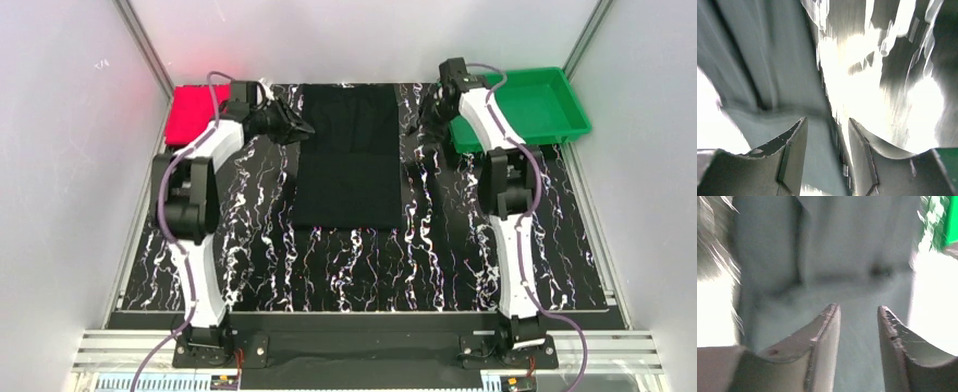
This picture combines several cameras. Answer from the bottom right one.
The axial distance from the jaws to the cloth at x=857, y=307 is 9.1 centimetres.
